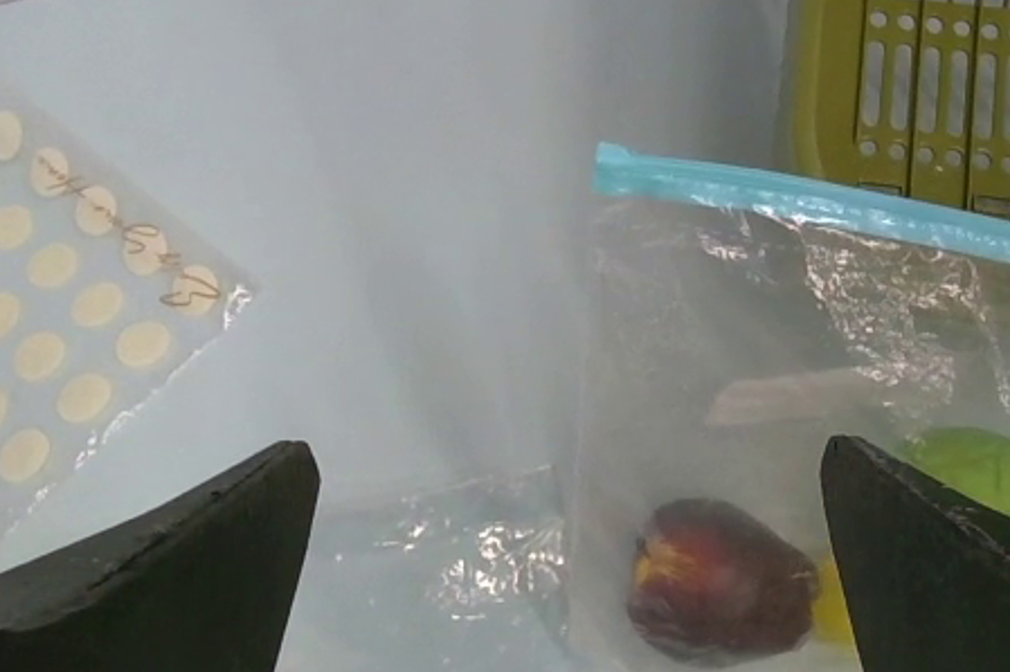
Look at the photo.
The range from the camera to the dark red fruit is 403 millimeters.
The dark red fruit is approximately 86 millimeters in width.
